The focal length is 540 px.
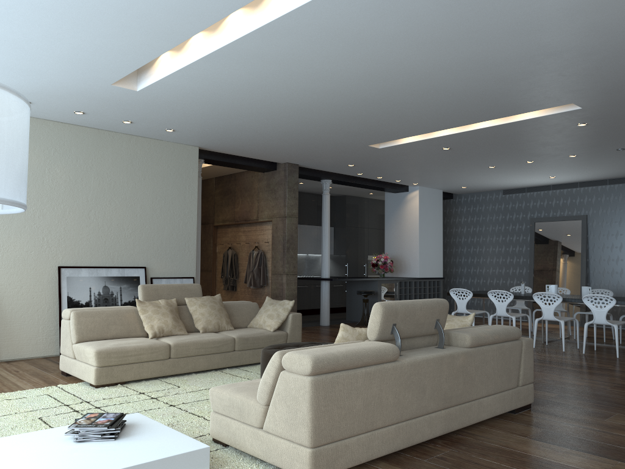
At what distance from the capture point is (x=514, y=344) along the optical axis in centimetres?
436

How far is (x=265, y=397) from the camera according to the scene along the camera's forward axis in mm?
3125

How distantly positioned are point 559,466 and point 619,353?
513 cm

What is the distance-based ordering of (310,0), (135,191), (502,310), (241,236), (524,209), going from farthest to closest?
(524,209), (241,236), (502,310), (135,191), (310,0)

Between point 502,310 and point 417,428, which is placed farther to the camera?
point 502,310

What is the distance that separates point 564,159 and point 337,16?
647 centimetres

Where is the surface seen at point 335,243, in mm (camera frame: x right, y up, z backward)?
(610, -230, -14040)

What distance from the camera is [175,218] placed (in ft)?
26.4

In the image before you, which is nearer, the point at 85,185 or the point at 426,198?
the point at 85,185

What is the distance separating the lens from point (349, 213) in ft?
45.6

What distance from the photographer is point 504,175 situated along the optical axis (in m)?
10.7

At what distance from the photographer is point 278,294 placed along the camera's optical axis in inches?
377

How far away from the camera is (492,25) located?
4069 mm

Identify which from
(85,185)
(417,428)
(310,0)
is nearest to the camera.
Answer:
(417,428)

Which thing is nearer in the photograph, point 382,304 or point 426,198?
point 382,304

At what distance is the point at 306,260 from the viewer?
45.6ft

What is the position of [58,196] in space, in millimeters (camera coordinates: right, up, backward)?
(-3255, 482, -6948)

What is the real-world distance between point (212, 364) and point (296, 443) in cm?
309

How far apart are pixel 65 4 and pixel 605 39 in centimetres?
411

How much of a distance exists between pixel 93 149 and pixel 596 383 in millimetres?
6666

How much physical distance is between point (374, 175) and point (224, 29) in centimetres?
667

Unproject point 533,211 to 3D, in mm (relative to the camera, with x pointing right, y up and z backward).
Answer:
(4927, 511, -12086)

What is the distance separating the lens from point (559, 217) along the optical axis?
38.1 feet
